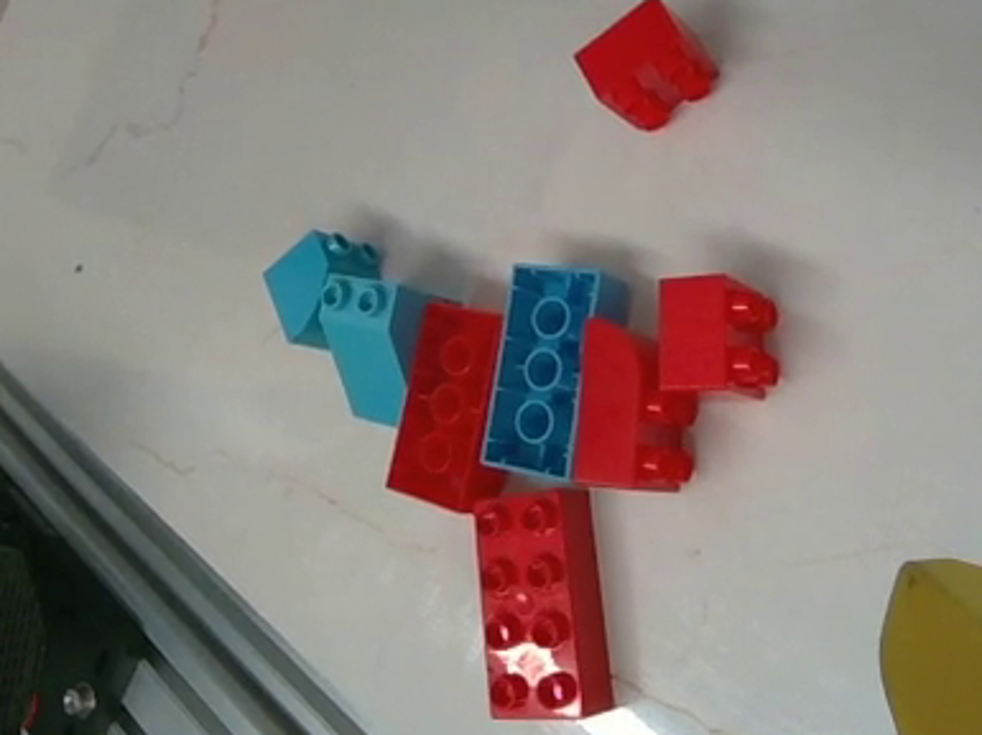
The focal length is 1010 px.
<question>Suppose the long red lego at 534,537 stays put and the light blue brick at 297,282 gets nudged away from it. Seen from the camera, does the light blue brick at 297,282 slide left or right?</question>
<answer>left</answer>
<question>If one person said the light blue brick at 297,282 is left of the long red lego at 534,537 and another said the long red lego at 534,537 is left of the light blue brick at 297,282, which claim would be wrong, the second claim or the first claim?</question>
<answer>the second claim</answer>
